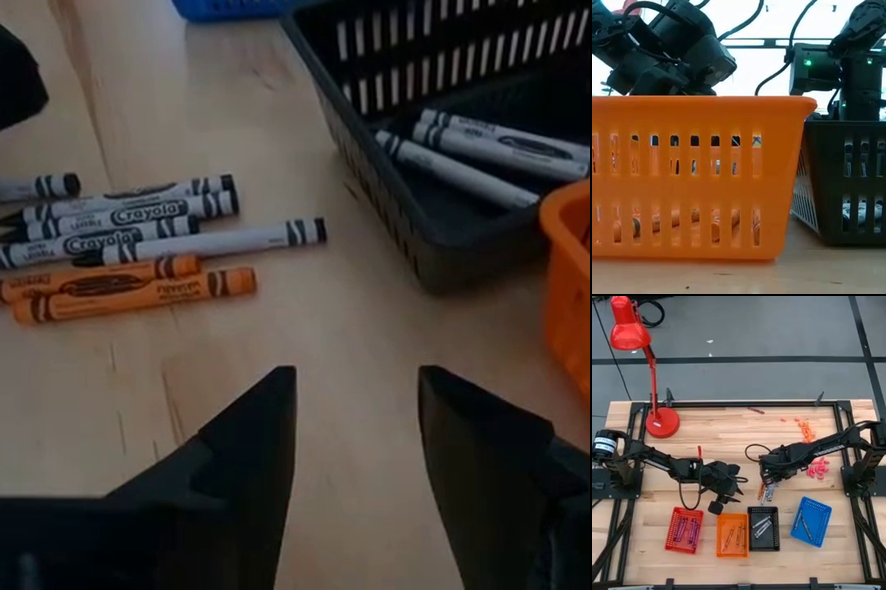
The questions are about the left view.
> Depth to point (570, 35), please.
21.9 centimetres
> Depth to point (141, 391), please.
17.2 centimetres
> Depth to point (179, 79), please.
25.3 centimetres
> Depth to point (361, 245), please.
19.2 centimetres
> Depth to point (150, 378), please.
17.4 centimetres
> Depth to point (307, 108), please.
23.4 centimetres
